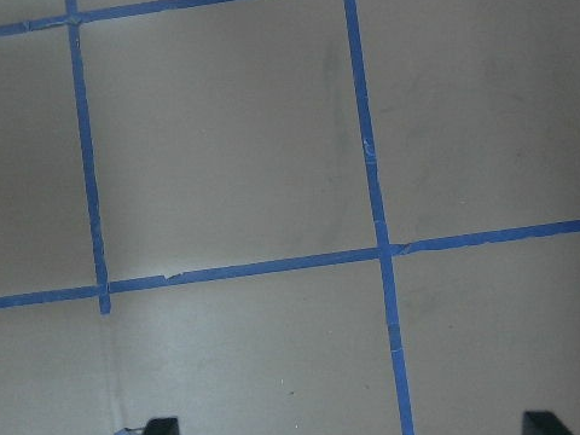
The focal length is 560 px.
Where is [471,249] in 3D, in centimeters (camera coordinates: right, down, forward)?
(15.4, 2.7, 47.2)

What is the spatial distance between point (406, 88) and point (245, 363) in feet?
0.894

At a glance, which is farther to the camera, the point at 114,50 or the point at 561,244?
the point at 114,50

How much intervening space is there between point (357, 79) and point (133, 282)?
261 mm

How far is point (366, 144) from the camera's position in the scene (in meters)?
0.481

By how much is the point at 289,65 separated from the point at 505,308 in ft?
0.910

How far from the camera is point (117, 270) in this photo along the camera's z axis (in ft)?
1.614

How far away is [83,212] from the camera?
495 millimetres

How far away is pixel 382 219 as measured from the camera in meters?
0.478

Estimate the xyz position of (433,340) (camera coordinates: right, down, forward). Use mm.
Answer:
(121, 104, 472)

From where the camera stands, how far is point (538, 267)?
1.536ft

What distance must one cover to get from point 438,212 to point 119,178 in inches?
10.90

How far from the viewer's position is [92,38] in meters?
0.499

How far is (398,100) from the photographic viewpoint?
1.574 ft

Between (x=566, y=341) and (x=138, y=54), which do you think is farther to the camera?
(x=138, y=54)

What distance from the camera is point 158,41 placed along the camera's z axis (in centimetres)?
49.5

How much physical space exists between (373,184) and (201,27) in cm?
20.3

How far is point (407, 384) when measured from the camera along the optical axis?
0.473 m

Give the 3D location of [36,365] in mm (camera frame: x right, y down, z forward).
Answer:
(-221, 129, 495)

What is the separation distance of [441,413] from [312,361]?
0.386 feet
